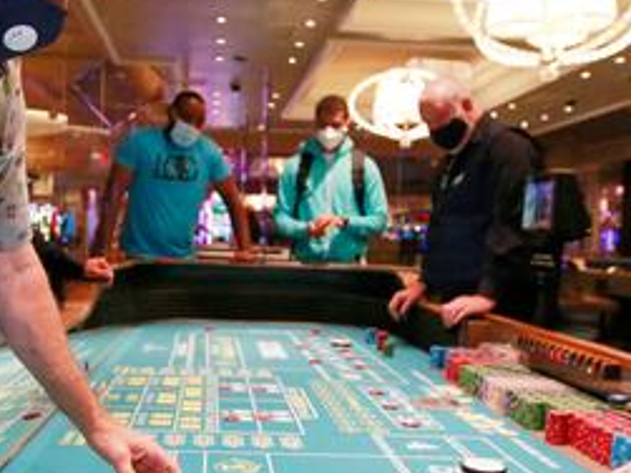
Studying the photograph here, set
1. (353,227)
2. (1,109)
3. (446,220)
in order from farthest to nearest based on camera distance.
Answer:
(353,227), (446,220), (1,109)

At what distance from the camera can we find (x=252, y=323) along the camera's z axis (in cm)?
358

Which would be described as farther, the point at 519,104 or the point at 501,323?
the point at 519,104

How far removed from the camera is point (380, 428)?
1.70 m

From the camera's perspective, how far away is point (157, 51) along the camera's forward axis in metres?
10.3

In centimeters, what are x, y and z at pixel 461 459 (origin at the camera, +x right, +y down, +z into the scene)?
(25, 40, 149)

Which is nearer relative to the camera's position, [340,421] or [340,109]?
[340,421]

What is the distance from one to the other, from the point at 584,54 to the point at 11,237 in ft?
21.3

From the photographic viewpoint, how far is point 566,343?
219cm

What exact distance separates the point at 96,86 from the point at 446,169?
8.47 meters

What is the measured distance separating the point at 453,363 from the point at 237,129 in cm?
1399

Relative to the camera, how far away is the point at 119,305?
3.32 metres

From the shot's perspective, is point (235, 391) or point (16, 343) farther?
point (235, 391)

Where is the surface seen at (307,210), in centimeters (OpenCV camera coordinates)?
(-6, -17, 534)

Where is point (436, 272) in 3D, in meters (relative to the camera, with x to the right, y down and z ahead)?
(0.47, 0.14, 3.31)

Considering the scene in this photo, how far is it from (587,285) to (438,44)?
3.40 metres

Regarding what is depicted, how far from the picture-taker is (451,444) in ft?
5.26

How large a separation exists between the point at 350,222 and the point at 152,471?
376 cm

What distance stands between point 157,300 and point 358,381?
156 centimetres

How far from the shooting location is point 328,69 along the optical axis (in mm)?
12124

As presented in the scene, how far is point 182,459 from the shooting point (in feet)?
4.58

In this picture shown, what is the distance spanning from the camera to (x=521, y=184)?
3104 mm

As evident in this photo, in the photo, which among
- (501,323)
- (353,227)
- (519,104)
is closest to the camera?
(501,323)
